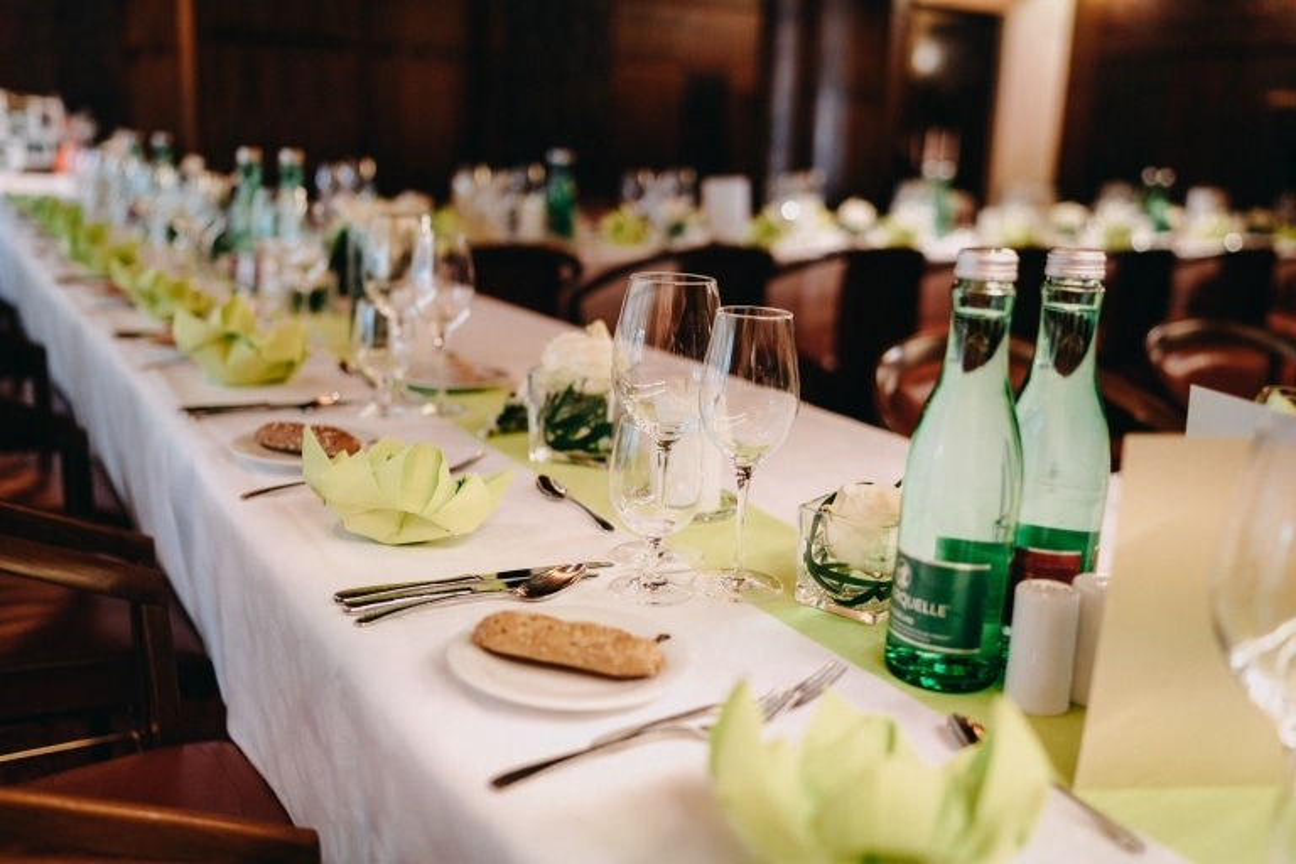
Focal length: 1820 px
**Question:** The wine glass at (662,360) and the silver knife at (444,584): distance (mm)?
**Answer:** 218

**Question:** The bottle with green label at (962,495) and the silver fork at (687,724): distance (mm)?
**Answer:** 225

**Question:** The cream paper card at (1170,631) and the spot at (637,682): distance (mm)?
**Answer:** 313

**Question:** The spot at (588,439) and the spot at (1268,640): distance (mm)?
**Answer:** 806

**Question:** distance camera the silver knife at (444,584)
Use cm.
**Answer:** 126.1

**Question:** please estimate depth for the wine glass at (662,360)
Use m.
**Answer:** 1.281

